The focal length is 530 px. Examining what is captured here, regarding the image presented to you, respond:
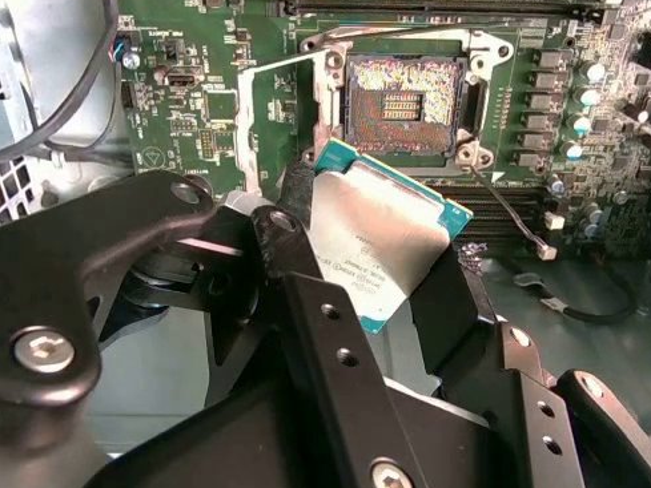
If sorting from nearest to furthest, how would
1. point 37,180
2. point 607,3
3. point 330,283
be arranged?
point 330,283 < point 607,3 < point 37,180

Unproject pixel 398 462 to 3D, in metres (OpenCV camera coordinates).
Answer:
(0.009, 0.028, 0.065)

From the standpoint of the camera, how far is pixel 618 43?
0.254m

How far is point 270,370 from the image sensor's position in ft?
0.288

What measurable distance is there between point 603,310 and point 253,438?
0.262 meters

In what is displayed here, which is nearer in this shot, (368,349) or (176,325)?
(368,349)

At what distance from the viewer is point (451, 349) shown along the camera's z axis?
12.2 centimetres

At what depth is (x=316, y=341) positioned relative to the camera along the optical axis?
80 mm

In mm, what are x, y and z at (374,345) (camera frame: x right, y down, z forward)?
(24, 49, 252)

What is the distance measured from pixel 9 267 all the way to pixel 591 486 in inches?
4.09

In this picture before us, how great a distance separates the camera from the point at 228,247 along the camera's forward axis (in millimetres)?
111

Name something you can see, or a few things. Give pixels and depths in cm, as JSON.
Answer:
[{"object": "socket", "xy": [401, 91], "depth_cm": 26.5}]

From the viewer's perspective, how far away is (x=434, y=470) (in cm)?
7.5

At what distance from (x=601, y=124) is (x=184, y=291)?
0.819 feet

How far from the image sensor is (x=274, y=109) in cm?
27.4

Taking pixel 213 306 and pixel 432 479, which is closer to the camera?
pixel 432 479

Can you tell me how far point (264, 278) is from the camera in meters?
0.100

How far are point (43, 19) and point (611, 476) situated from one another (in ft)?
0.960
